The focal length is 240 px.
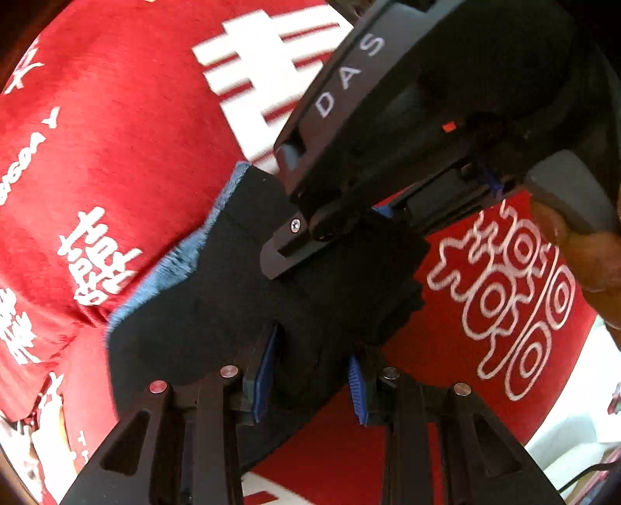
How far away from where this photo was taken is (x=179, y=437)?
0.176 ft

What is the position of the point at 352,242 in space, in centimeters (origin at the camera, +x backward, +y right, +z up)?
(-10.2, 1.7, 0.9)

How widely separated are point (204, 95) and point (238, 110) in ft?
0.17

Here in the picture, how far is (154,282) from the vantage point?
0.627ft

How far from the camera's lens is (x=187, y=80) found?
20.2cm

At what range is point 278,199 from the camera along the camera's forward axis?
157 millimetres

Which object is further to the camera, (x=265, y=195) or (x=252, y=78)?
(x=252, y=78)

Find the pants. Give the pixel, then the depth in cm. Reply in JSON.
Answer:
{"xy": [217, 311], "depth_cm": 16.5}

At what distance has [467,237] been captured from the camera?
0.21 meters

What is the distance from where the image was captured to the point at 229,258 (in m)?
0.17

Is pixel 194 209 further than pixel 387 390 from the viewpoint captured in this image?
Yes

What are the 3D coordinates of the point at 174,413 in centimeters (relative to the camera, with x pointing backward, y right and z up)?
(-5.8, -4.5, -4.9)

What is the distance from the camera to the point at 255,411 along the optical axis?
0.07 m

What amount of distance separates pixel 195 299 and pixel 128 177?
0.20m

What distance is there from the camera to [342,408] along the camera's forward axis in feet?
0.56

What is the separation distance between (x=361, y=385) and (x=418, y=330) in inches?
5.25

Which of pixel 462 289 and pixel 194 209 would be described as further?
pixel 194 209

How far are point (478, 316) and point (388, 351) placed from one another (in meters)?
0.09
